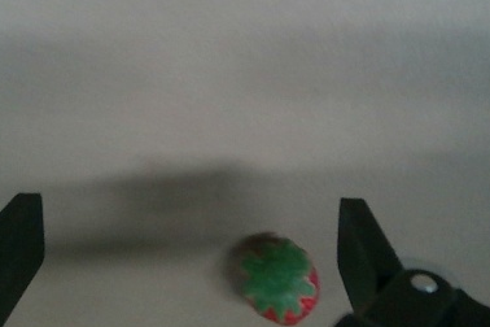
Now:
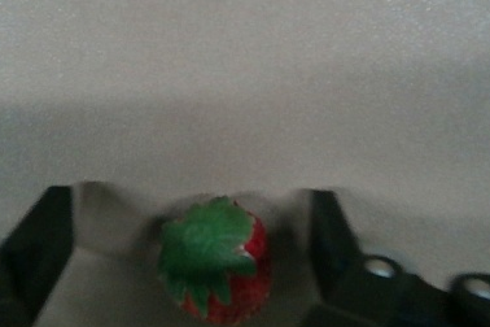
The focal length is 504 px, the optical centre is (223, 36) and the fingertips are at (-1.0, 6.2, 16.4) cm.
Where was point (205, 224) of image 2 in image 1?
[281, 262]
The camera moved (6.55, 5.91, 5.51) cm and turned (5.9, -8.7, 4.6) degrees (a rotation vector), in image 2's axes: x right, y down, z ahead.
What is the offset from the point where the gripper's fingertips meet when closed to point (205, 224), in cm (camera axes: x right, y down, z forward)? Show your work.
In image 1: (281, 262)
Lens distortion: small
Without the rotation = (281, 262) rotated by (-5.9, 8.7, -4.6) degrees = (388, 327)
Parallax in x = 388 - 205 = 183 px
Pixels from centre = 388 - 223 = 165 px
Depth = (focal length * move right - pixels from centre * move ahead) / parallax = (504 * 6.55 - 165 * 5.51) / 183 = (3301.2 - 909.15) / 183 = 2392.05 / 183 = 13.1 cm
Right of the camera = (x - centre x) * depth / focal length = (205 - 223) * 13.1 / 504 = -0.5 cm
Down from the camera = (y - centre y) * depth / focal length = (224 - 36) * 13.1 / 504 = 4.9 cm
Offset = (right, down, depth) - fingertips = (-0.5, 4.9, 13.1) - (-1.0, 6.2, 16.4) = (0.5, -1.3, -3.3) cm
Between the fingers? maybe
